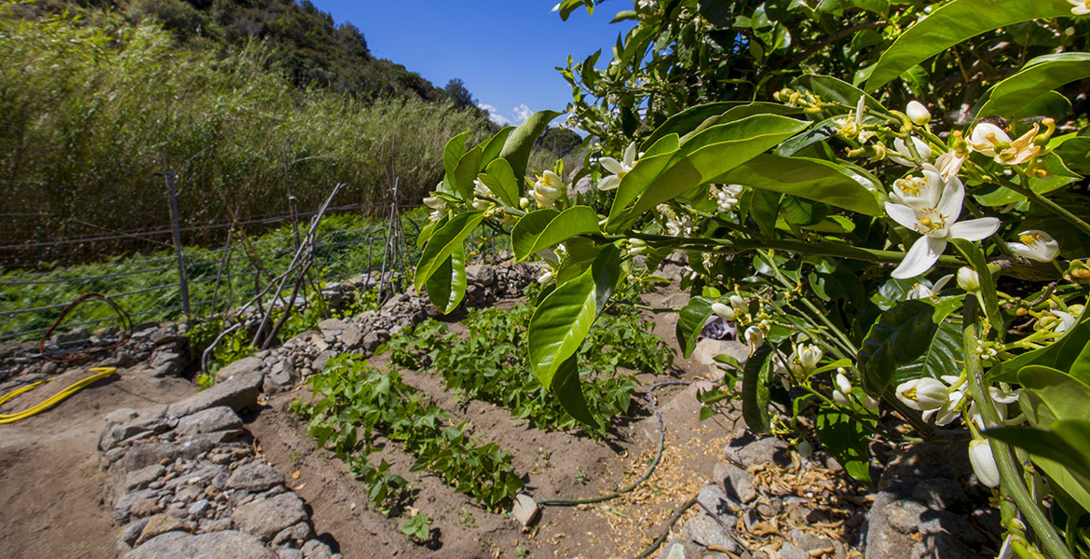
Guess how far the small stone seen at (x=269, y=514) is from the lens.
About 221 centimetres.
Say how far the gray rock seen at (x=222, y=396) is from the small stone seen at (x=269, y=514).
About 96 centimetres.
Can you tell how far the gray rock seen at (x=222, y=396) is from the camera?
About 291 centimetres.
